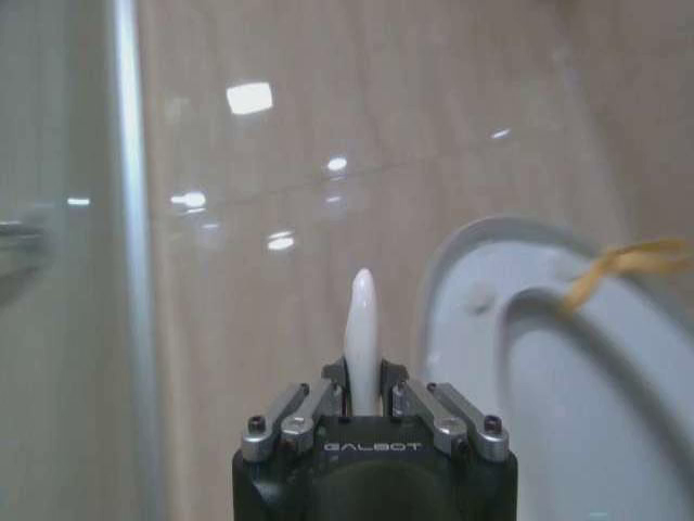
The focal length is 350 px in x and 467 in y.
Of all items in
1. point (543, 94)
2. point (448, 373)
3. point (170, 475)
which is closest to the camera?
point (448, 373)

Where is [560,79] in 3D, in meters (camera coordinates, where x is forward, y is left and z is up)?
(0.967, -0.575, 0.385)

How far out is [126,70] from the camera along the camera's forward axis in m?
0.848

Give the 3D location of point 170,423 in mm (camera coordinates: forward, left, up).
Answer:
(711, 364, -239)

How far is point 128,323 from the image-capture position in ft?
2.428

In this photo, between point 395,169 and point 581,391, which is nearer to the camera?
point 581,391

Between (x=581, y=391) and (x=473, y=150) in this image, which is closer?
(x=581, y=391)

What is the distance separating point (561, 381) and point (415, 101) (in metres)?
0.632

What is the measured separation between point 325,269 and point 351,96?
1.168 ft

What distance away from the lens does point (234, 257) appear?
0.806 metres

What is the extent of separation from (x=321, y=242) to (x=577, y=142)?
0.708 meters

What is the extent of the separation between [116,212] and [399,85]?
722 mm

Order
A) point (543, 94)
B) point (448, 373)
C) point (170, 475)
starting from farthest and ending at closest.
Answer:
point (543, 94)
point (170, 475)
point (448, 373)

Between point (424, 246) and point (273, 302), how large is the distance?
0.364m

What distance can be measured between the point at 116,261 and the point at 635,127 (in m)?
1.200

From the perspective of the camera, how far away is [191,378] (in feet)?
2.448

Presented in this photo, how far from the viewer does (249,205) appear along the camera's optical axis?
0.835m

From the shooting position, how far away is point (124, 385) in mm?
700

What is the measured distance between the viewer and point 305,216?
2.752ft

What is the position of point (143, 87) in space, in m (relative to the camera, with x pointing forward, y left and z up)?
(0.877, 0.518, 0.334)

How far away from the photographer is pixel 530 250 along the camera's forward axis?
1.768 feet

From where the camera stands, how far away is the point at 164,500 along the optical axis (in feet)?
2.157

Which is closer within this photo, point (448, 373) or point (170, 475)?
point (448, 373)
